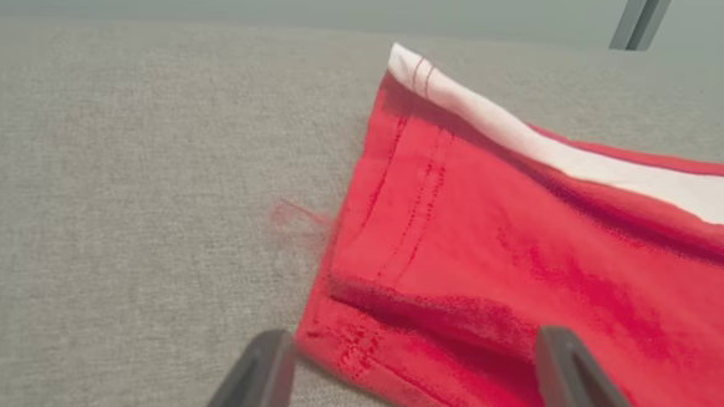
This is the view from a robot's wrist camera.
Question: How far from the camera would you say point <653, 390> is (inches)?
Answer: 6

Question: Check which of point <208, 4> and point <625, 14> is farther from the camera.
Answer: point <625, 14>

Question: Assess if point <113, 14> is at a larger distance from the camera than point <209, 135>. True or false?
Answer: True.

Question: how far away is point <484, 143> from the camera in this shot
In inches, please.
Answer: 9

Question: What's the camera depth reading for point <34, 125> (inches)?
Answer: 9

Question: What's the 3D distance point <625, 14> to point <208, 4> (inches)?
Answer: 18

